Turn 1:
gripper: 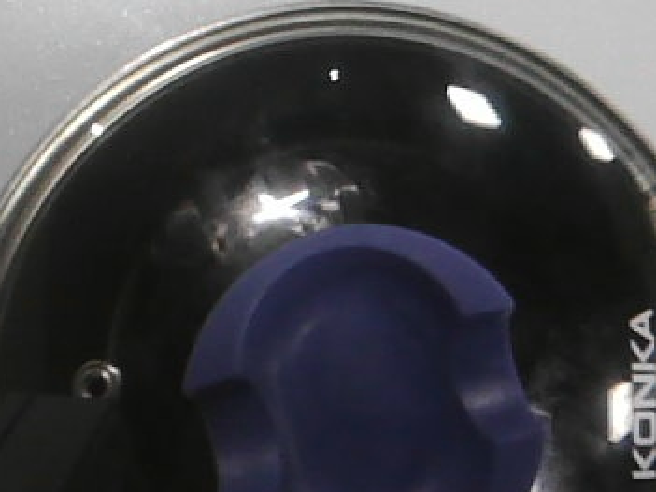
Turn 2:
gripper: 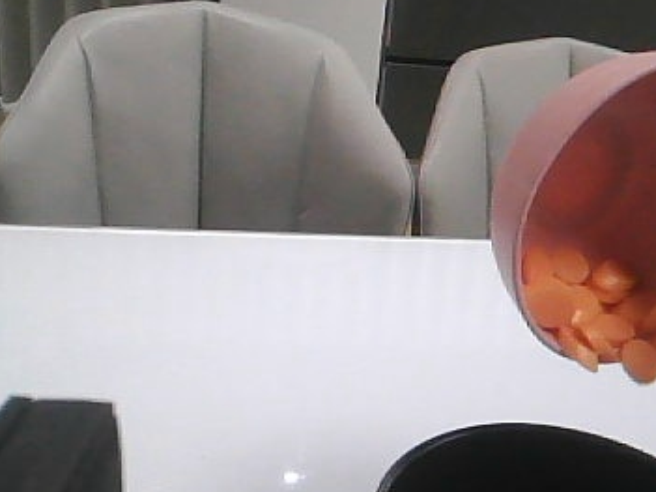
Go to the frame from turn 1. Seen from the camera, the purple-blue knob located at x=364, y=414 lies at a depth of 15.1 centimetres.
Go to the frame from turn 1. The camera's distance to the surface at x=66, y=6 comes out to 29.5 centimetres.
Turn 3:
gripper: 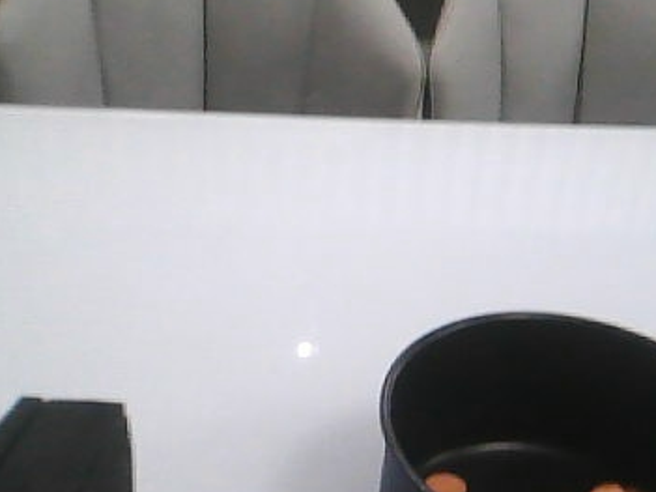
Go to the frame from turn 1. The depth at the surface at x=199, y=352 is 15.3 centimetres.
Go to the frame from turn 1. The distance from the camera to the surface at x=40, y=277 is 20.2 centimetres.
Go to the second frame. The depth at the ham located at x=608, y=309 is 38.0 centimetres.
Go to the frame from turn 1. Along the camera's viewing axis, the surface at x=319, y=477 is 14.9 centimetres out.
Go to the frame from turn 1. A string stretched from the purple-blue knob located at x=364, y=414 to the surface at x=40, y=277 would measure 8.7 centimetres.
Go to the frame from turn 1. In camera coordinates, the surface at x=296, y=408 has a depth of 15.1 centimetres.
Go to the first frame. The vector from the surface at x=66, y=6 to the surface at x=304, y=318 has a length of 18.4 centimetres.
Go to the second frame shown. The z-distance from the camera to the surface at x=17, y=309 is 72.8 centimetres.
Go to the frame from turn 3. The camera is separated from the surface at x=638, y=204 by 77.9 centimetres.
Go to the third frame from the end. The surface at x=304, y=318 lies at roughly 15.2 centimetres from the camera.
